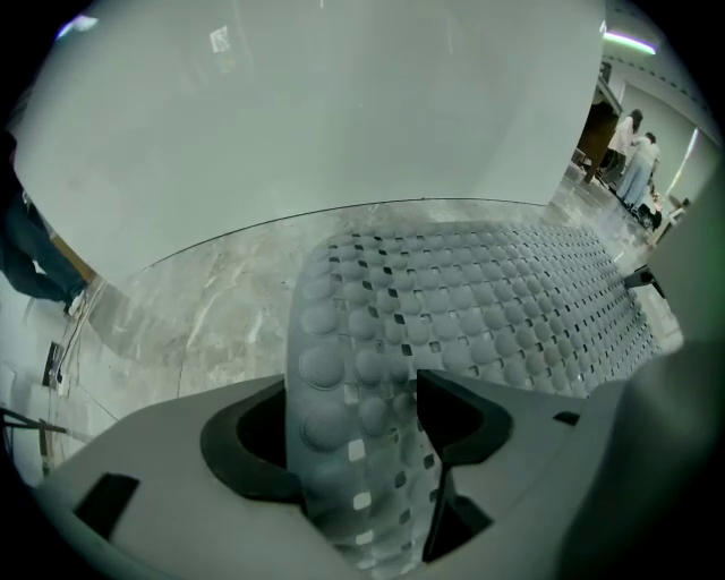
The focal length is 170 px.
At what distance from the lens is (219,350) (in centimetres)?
14.4

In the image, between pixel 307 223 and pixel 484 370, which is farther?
pixel 307 223

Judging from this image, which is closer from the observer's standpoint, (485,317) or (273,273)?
(485,317)

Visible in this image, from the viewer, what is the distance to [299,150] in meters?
0.180

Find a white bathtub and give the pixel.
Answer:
(341, 114)

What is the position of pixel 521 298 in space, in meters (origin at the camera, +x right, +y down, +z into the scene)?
(0.177, 0.011, 0.150)

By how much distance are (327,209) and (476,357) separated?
28.0 cm

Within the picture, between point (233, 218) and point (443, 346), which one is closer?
point (443, 346)

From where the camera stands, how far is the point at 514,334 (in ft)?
0.428

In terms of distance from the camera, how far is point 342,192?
24.1 cm

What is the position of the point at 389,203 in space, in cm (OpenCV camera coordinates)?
(4.2, -13.9, 26.0)

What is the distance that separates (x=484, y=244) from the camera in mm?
197

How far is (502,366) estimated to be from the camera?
11.7 centimetres

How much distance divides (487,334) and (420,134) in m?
0.259

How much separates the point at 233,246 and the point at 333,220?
0.170m

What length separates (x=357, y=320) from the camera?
12.2 cm

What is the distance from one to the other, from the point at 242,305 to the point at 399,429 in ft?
0.643

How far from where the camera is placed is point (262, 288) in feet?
0.603
